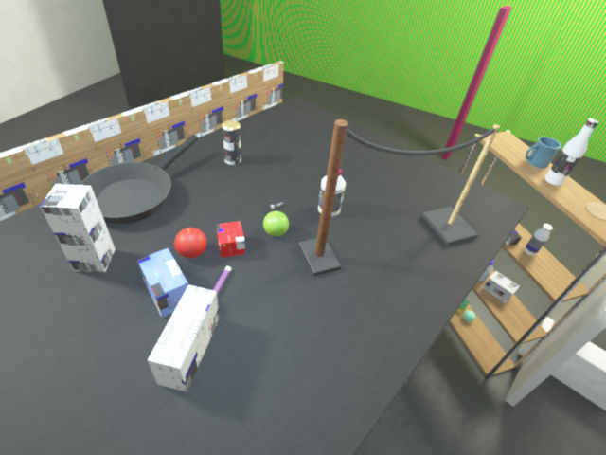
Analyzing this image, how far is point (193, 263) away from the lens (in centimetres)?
92.4

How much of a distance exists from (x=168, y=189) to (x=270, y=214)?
31.2 centimetres

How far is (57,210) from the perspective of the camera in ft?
2.468

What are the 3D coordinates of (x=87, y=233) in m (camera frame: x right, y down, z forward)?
(-0.450, 0.013, 0.798)

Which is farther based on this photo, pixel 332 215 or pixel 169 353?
pixel 332 215

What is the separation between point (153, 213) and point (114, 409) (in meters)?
0.513

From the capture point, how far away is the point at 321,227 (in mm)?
886

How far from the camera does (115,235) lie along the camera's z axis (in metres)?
0.969

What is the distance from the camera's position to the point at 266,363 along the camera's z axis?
2.487ft

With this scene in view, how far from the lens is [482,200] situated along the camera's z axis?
1202mm

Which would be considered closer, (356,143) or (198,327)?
(198,327)

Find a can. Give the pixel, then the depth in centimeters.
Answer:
(232, 142), 116.5 centimeters

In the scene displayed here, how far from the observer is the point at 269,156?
127.8 cm

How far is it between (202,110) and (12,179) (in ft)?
2.075

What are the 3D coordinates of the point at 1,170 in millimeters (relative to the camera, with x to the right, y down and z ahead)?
(-794, -151, 1005)

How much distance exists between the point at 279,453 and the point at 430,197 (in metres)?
0.844

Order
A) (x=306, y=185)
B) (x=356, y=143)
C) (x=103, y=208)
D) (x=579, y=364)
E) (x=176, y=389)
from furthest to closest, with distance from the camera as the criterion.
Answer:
(x=579, y=364) > (x=356, y=143) > (x=306, y=185) > (x=103, y=208) > (x=176, y=389)

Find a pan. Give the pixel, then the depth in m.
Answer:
[133,188], 1.100 m

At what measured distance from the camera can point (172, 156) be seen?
1.144 meters

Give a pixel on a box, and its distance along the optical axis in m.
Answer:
(230, 239), 0.922 m
